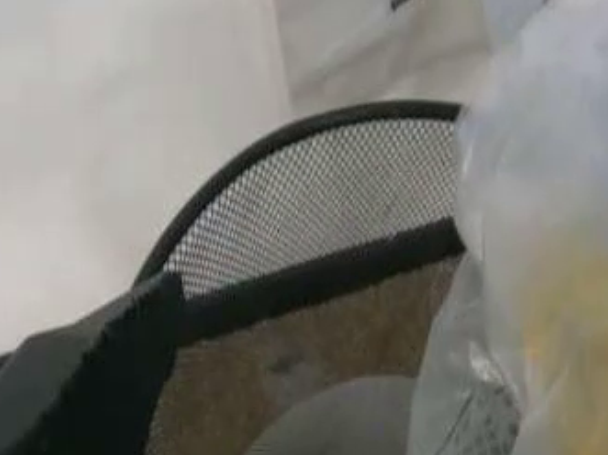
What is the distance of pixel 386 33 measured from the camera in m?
0.475

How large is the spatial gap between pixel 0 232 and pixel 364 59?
0.300 m

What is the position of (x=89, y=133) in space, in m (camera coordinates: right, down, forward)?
(-0.155, -0.051, 0.458)

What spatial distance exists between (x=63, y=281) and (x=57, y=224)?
0.054 m

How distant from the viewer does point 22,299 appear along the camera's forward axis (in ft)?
1.753

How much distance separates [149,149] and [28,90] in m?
0.090

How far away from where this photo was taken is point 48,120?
0.443 metres

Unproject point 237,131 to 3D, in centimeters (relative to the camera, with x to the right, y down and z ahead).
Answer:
(-5.2, -5.8, 50.1)

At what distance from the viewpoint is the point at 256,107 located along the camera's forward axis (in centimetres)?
49.2

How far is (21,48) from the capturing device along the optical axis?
1.336ft

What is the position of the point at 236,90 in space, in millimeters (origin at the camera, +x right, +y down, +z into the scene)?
(-50, -79, 476)

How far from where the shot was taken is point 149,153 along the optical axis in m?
0.486

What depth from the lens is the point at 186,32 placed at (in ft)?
1.432

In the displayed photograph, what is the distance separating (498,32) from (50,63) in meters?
0.310

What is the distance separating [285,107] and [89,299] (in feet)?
0.737

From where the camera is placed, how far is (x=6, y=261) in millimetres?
505

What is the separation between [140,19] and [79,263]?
0.614 ft

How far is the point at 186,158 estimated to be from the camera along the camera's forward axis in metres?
0.500
